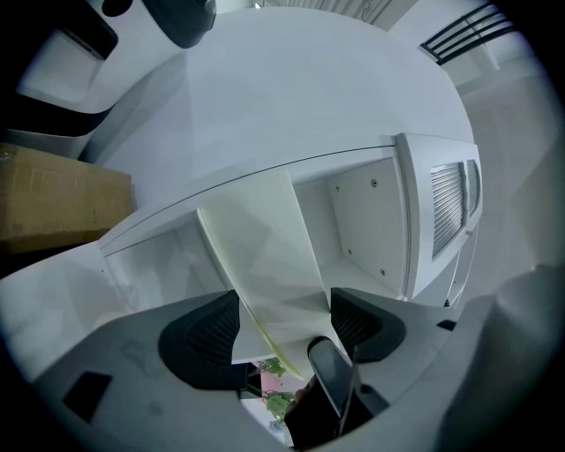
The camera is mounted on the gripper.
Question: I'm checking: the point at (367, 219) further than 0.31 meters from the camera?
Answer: No.

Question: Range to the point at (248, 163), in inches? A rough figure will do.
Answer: About 5 inches.

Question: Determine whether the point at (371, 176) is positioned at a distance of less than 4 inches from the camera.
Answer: No.

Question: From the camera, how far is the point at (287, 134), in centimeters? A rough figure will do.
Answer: About 29 centimeters.

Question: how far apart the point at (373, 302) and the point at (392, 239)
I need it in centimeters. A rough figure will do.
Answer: About 20 centimeters.

